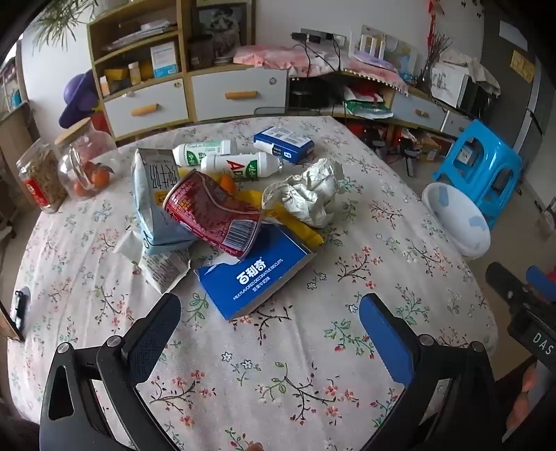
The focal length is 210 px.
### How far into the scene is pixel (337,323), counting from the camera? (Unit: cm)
17.3 cm

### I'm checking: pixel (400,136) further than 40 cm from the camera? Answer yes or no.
Yes

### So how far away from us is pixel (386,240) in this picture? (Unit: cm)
23.4 cm

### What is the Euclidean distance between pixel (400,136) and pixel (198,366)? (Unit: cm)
123.9 cm

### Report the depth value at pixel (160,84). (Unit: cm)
57.1 cm

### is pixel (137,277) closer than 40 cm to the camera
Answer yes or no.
Yes

